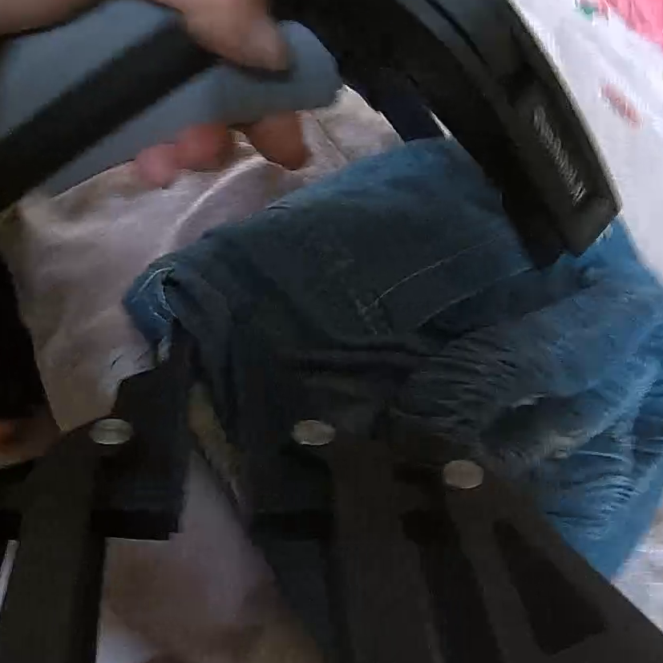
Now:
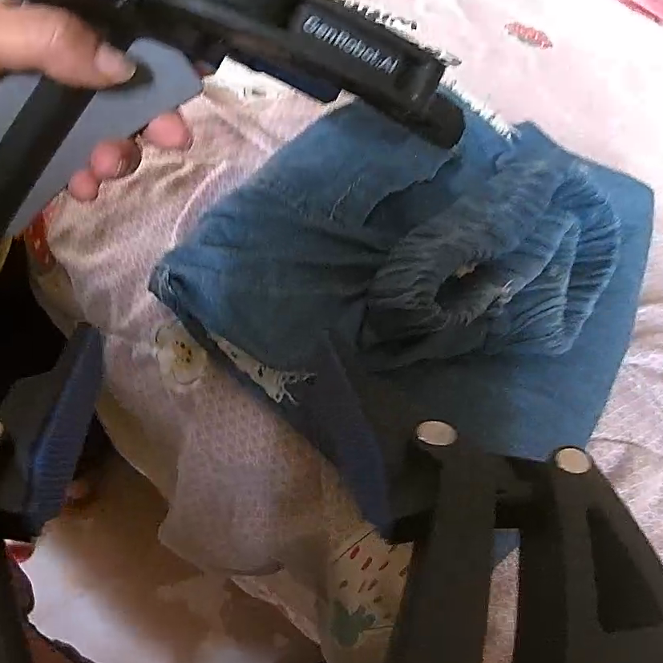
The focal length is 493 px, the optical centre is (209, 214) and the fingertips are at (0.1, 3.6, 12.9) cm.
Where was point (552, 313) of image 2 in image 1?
[609, 494]
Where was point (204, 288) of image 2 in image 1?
[216, 333]
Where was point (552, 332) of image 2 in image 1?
[601, 516]
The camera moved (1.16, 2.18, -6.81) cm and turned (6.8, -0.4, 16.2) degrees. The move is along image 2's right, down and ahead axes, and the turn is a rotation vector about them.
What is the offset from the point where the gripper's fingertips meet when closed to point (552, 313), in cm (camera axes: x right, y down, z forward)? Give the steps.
Match in image 1: (609, 494)
Lens distortion: too large to triangulate
Depth by eye ≈ 15.5 cm
Right of the camera ≈ 13.4 cm
Down from the camera ≈ 3.9 cm
Offset = (right, down, depth) − fingertips = (13.4, 3.9, 15.5) − (0.1, 3.6, 12.9) = (13.3, 0.3, 2.6) cm
Would closing now pinch that exact spot? no
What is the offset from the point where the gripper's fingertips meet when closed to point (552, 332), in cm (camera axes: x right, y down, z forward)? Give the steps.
Match in image 1: (601, 516)
Lens distortion: too large to triangulate
Depth by eye ≈ 15.7 cm
Right of the camera ≈ 13.7 cm
Down from the camera ≈ 4.7 cm
Offset = (right, down, depth) − fingertips = (13.7, 4.7, 15.7) − (0.1, 3.6, 12.9) = (13.6, 1.1, 2.8) cm
Would closing now pinch that exact spot? no
